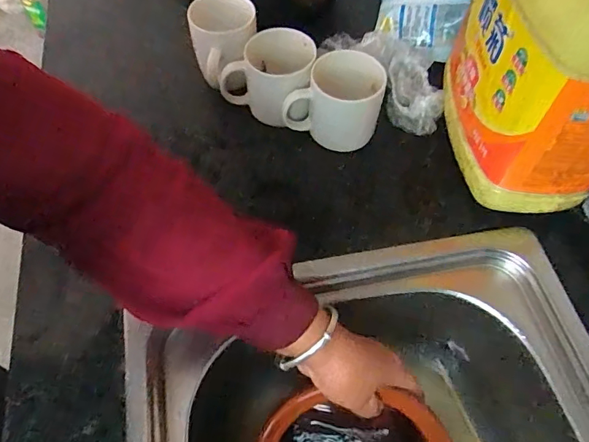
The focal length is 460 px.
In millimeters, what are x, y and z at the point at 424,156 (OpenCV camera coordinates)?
(142, -70, 502)

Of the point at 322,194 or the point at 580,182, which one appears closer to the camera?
the point at 580,182

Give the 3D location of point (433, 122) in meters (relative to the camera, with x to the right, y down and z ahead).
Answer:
(0.154, -0.109, 0.507)

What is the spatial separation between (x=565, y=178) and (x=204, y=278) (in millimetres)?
315

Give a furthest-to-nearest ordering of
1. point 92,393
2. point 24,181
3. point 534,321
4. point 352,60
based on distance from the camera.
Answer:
1. point 352,60
2. point 534,321
3. point 92,393
4. point 24,181

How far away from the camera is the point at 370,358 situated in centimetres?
37.4

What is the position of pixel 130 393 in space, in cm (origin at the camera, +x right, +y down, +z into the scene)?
(-13.4, 14.0, 37.3)

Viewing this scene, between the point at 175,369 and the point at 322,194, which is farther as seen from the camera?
the point at 322,194

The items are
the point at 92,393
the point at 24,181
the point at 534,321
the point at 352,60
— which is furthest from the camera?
the point at 352,60

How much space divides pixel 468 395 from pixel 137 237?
0.391m

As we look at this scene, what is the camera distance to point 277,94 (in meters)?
0.475

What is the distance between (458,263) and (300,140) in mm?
215

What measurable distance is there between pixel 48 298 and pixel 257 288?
0.216m

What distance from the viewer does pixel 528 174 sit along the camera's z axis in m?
0.394

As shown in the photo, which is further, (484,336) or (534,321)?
(484,336)

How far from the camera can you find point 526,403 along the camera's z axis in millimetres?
461

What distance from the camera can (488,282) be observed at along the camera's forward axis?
1.437 feet

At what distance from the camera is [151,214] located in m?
0.289

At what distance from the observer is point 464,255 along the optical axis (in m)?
0.440

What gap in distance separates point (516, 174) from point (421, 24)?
0.811 feet

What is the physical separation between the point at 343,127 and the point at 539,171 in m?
0.198

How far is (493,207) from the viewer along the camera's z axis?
0.455m

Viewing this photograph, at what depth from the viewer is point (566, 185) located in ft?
1.323
